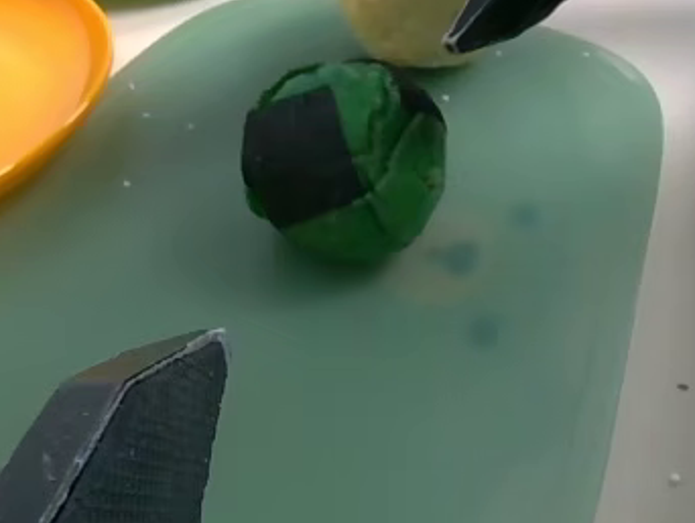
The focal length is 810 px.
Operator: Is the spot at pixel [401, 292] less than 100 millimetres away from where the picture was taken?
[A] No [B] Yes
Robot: A
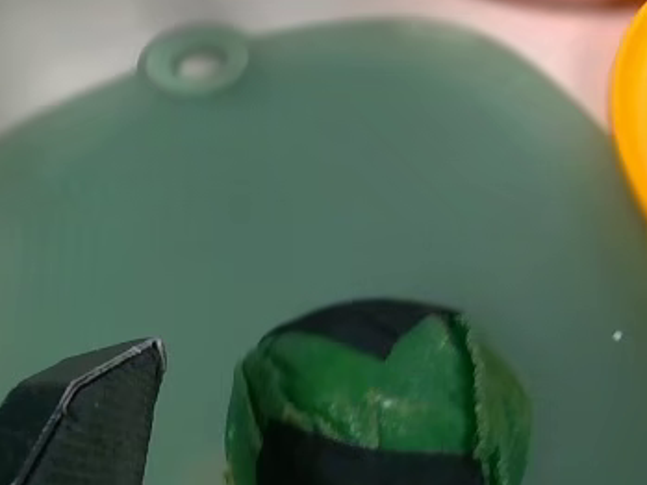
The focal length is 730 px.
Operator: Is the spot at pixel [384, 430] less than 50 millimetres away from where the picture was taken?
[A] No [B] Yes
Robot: A
